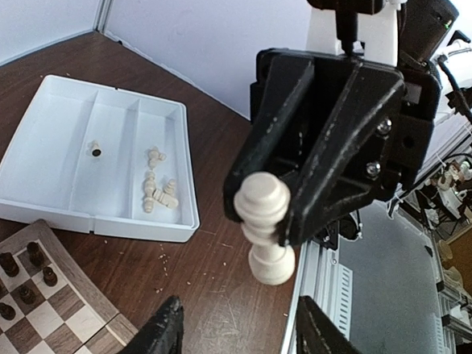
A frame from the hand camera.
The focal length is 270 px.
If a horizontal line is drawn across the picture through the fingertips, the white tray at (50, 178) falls above it.
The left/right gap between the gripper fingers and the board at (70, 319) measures 170 mm to the left.
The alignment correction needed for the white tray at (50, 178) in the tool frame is 264 mm to the left and 56 mm down.
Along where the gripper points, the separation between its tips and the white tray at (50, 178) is 216 mm.
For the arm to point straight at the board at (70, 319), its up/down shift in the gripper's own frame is 138 mm down.
